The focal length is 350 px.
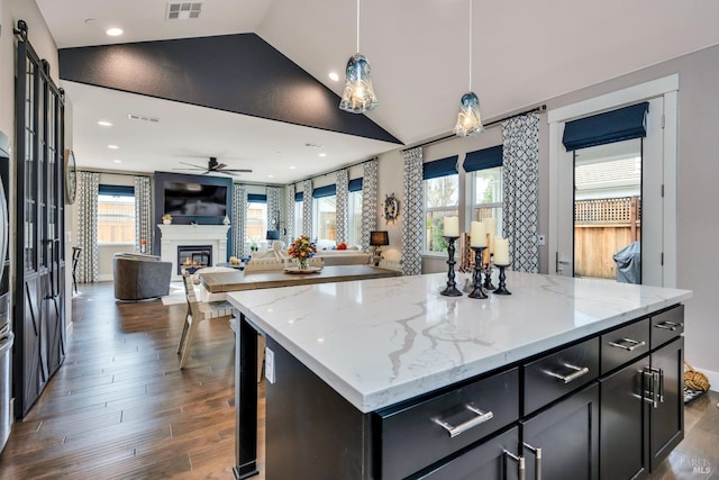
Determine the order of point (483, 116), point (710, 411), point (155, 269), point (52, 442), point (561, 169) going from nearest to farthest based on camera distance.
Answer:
point (52, 442)
point (710, 411)
point (561, 169)
point (483, 116)
point (155, 269)

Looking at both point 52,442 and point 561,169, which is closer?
point 52,442

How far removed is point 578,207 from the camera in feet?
12.1

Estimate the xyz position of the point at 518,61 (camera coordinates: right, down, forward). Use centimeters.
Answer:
(162, -182, 358)

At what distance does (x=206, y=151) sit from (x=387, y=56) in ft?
13.1

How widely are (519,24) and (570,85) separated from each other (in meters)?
0.91

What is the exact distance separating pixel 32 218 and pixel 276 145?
4.10 metres

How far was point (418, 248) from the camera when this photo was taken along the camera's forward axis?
570 centimetres

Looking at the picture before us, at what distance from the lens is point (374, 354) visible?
897 mm

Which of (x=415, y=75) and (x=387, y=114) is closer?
(x=415, y=75)

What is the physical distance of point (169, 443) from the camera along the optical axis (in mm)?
1990

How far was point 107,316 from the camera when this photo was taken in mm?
4754

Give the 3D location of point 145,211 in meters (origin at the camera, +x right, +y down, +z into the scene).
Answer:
(-5.21, -0.68, 8.54)

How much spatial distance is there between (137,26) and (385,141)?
355 centimetres

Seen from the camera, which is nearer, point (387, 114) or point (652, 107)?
point (652, 107)

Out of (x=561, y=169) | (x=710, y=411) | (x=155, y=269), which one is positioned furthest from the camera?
(x=155, y=269)

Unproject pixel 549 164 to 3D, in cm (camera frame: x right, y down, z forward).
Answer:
(211, -83, 388)

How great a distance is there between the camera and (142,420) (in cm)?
221

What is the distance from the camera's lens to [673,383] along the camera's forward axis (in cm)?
171

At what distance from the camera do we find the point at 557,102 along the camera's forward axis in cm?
382

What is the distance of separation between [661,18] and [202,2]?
157 inches

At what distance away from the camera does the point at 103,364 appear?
3.09 meters

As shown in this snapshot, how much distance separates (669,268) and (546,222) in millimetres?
1161
